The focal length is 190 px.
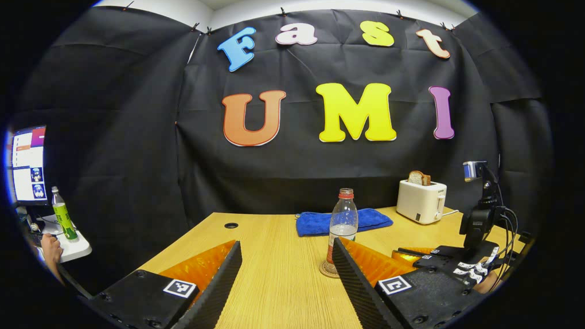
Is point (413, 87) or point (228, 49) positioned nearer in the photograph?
point (413, 87)

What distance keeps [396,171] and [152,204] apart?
1025mm

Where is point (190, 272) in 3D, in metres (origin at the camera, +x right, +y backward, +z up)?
(-0.063, -0.081, -0.077)

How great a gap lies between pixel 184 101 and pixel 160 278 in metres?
0.902

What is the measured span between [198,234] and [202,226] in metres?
0.073

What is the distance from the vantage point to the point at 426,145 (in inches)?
25.24

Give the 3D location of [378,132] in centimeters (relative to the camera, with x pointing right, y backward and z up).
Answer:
(35.1, -67.1, 14.7)

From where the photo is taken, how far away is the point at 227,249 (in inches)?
4.82

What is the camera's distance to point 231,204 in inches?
29.45

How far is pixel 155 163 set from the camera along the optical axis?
59.9 centimetres

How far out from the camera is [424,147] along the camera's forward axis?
2.112 ft

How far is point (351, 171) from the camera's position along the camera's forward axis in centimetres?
68.3

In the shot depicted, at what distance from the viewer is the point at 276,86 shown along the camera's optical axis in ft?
2.394

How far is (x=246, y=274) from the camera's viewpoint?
0.306 m

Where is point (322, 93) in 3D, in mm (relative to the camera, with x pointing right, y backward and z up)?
(126, -694, 333)

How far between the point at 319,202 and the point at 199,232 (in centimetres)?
46.7

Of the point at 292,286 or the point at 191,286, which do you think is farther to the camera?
the point at 292,286

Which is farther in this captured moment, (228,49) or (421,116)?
(228,49)

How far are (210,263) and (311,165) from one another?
2.025ft

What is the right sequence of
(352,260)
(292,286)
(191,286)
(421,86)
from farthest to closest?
(421,86), (292,286), (352,260), (191,286)

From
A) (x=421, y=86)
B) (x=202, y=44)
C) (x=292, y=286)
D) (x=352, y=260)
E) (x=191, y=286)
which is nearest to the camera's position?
(x=191, y=286)

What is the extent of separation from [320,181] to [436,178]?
1.852 ft

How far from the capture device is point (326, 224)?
0.551 m
